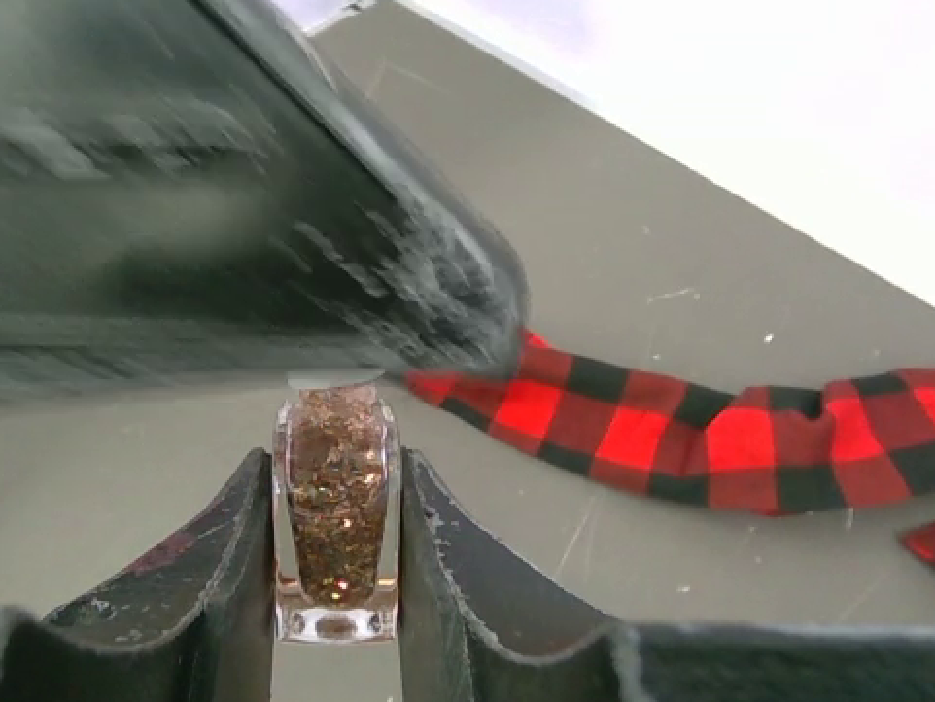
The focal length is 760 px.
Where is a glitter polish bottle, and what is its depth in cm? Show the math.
Position in the image: (337, 444)
Edge pixels: (275, 510), (399, 510)
Size in the image = 399 - 275 = 124 px
True size ≈ 1.9 cm
Depth = focal length × true size / size in the image = 760 × 1.9 / 124 = 11.6 cm
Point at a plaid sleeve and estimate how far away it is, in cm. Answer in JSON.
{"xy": [887, 438], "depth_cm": 47.2}
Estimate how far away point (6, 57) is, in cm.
6.8
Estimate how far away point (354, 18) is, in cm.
85.3
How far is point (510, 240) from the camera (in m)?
0.65
